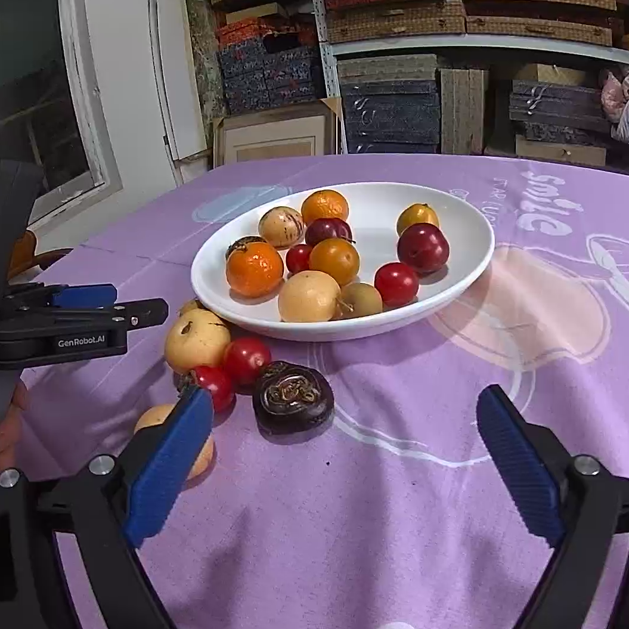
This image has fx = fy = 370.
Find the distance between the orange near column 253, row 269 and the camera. roughly 27.0 cm
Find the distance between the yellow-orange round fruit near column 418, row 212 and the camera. roughly 30.8 cm
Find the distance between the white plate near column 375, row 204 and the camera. roughly 39.5 cm
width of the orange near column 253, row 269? roughly 4.5 cm
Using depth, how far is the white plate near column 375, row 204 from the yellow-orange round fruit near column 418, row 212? roughly 9.6 cm
